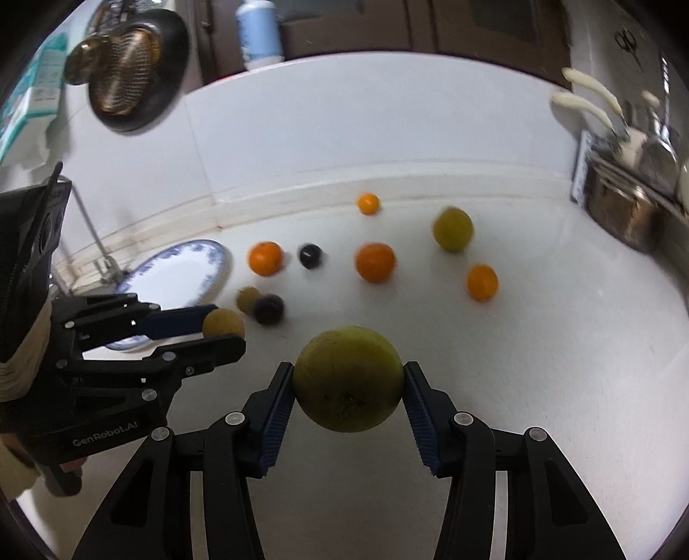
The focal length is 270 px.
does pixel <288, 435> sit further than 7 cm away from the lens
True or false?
True
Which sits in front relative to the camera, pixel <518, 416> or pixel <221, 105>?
Pixel <518, 416>
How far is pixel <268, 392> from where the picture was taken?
9.0 cm
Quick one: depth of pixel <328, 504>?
11.8 cm
